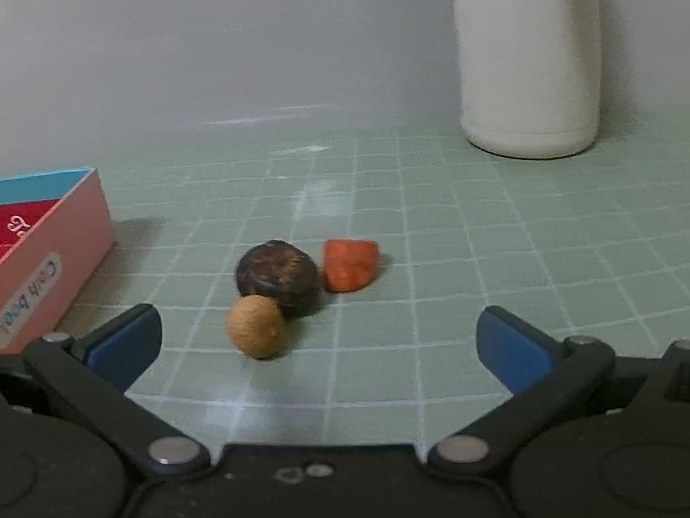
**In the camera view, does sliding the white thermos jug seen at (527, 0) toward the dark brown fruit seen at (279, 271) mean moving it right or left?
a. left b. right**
a. left

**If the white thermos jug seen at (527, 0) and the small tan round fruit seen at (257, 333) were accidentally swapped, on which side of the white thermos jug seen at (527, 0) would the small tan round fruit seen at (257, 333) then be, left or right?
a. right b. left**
a. right

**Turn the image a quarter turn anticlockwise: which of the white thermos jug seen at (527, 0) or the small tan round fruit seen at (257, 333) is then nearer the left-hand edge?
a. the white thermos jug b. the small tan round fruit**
a. the white thermos jug

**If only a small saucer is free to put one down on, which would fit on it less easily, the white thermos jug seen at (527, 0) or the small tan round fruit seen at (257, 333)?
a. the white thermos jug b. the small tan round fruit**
a. the white thermos jug

